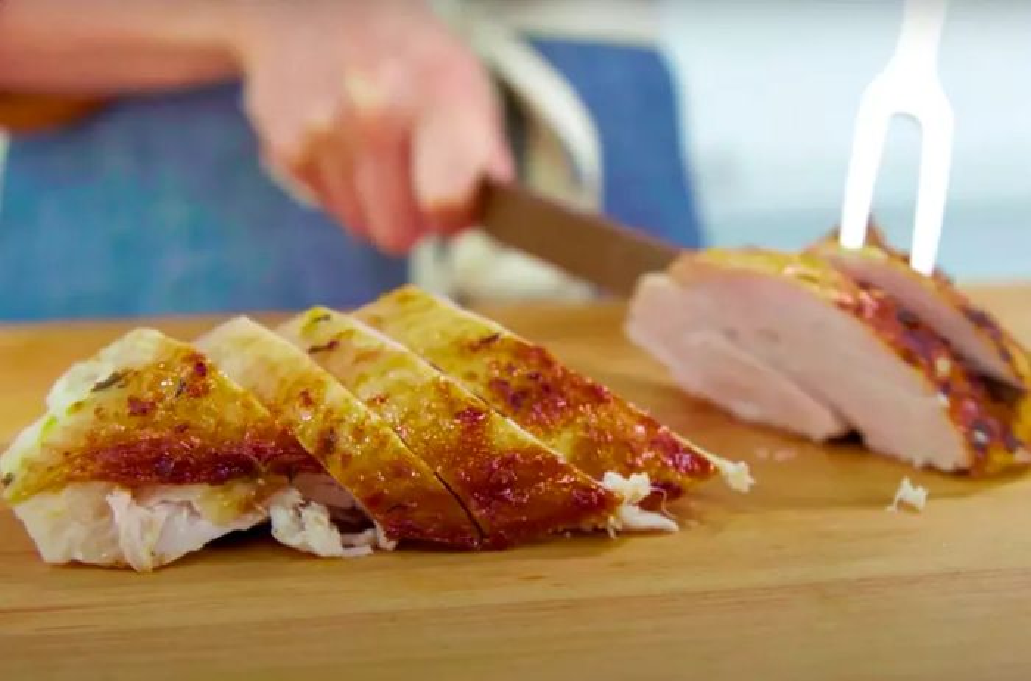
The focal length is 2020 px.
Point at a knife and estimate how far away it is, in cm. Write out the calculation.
Pixel: (572, 238)
Endpoints: (480, 204), (663, 269)
Apparent span = √((663 − 480)² + (269 − 204)²) = 194 px
Physical span ≈ 7.2 cm
Depth = focal length × physical span ÷ apparent span = 2020 × 7.2 ÷ 194 = 75.0 cm
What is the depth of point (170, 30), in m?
0.863
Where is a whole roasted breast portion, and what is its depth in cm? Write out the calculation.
Pixel: (840, 353)
Endpoints: (672, 267), (1025, 456)
Apparent span = √((1025 − 672)² + (456 − 267)²) = 400 px
Physical span ≈ 12.6 cm
Depth = focal length × physical span ÷ apparent span = 2020 × 12.6 ÷ 400 = 63.6 cm
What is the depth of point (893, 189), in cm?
96.0
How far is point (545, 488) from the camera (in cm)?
56.7
